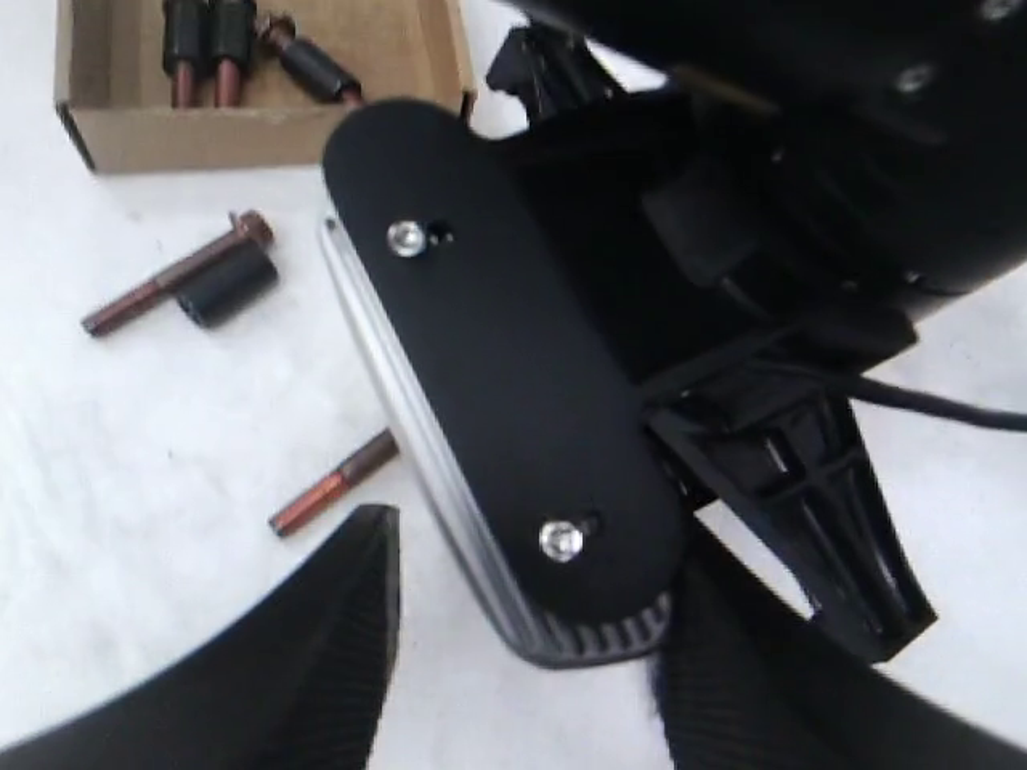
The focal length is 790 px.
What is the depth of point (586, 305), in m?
0.108
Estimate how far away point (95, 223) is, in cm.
30.6
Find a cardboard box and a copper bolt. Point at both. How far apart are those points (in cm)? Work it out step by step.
Cardboard box: at (405, 47), depth ~ 38.1 cm
Copper bolt: at (148, 295), depth ~ 28.4 cm
Offset in the image plane ~ 14.8 cm
Depth offset = 38.1 - 28.4 = 9.7 cm
Straight-line distance = sqrt(offset in the image plane**2 + depth offset**2) = sqrt(14.8**2 + 9.7**2) = 17.7 cm
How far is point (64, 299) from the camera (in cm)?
28.8
